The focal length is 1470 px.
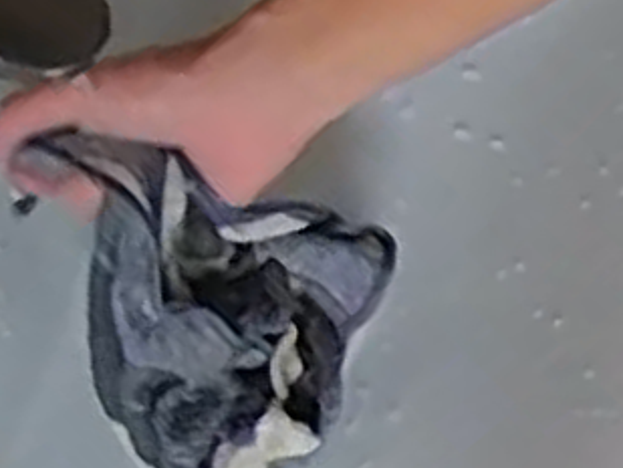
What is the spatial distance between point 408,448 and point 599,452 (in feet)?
0.35

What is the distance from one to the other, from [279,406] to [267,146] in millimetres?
129

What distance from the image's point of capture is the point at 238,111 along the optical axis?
1.939ft

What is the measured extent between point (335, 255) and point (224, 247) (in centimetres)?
5.5

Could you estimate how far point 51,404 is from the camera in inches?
28.44

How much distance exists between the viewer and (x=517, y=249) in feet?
2.37

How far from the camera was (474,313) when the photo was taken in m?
0.72

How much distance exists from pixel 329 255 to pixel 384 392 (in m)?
0.08

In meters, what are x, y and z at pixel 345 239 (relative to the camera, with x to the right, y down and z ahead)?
(0.016, 0.002, 0.697)

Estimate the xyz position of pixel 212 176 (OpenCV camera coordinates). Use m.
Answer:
(-0.042, -0.025, 0.629)

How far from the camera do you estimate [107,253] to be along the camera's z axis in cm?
62.1

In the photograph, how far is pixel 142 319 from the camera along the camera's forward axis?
0.62 metres

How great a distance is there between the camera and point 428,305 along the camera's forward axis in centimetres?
73.5

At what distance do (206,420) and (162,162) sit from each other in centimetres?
12.2

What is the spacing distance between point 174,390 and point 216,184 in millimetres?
95

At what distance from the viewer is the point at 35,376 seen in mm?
720

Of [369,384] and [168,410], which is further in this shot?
[369,384]

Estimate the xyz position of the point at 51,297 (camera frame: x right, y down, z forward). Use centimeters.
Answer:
(-12.8, 3.1, 72.7)

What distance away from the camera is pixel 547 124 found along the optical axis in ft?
2.45
